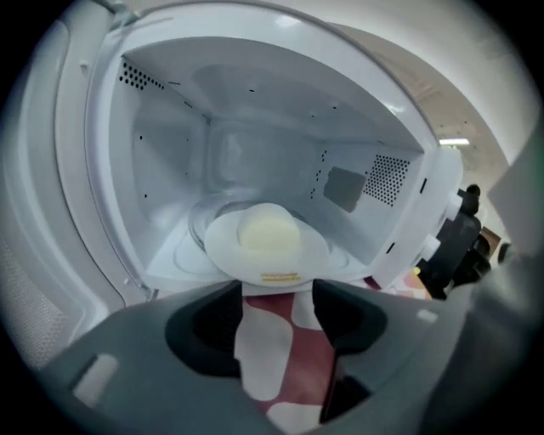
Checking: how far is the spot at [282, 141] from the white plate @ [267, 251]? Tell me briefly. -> Measured in 3D, the distance from the spot at [282, 141] to the white plate @ [267, 251] is 10.9 inches.
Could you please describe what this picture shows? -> A gripper with black fingers is in front of an open white microwave, which holds a plate with a pale, rounded object on it, and a red and white patterned surface is visible below.
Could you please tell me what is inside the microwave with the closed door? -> The microwave door is actually open; inside is a plate with a pale, rounded object.
